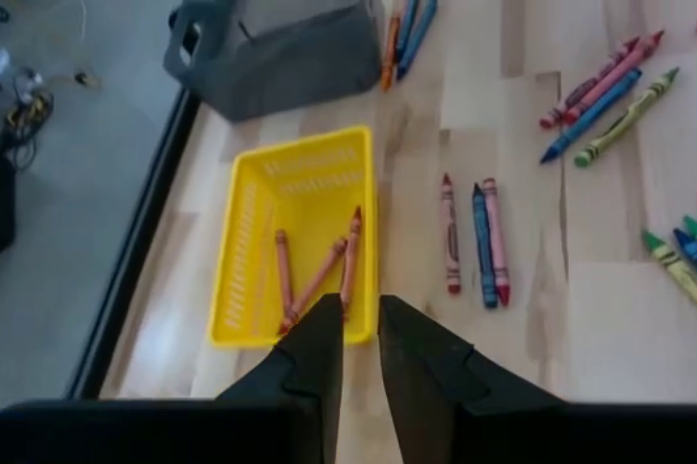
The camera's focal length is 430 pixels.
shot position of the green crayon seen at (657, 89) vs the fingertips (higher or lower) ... higher
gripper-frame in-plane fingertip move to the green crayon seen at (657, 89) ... right 21.3 centimeters; up 5.4 centimeters
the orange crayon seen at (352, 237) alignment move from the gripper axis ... right 1.1 centimeters; down 5.3 centimeters
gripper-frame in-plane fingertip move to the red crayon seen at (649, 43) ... right 21.8 centimeters; up 8.4 centimeters
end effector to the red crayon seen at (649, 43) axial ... 22.8 centimeters
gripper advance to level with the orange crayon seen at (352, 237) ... 20.6 centimeters
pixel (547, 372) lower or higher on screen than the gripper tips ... lower
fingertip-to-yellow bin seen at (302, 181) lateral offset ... left 2.8 centimeters
